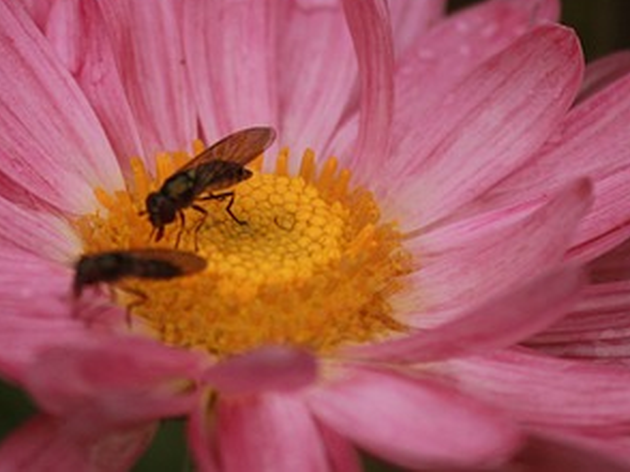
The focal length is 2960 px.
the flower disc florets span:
0.020 m
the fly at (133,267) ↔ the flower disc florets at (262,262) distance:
0.015 m
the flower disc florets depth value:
0.183 m
